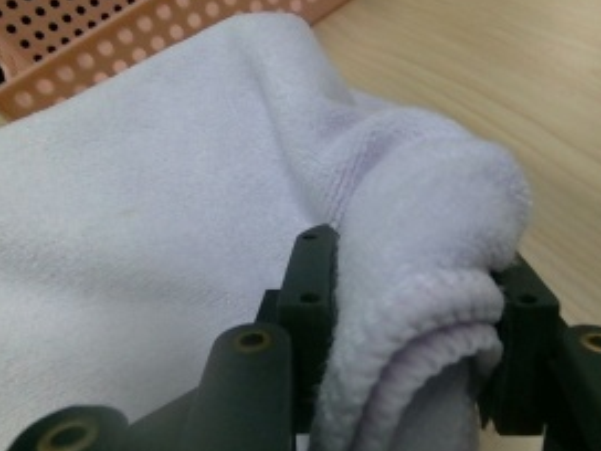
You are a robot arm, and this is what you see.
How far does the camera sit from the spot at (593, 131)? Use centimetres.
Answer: Depth: 23.3 cm.
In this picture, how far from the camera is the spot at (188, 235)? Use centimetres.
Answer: The spot at (188, 235) sits about 16.7 cm away.
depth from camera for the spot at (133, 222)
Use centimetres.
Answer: 16.9 cm from the camera.
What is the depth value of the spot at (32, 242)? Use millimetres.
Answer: Roughly 162 mm.
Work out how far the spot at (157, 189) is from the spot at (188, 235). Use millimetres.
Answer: The distance is about 21 mm.
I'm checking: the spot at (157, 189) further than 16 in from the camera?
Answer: no
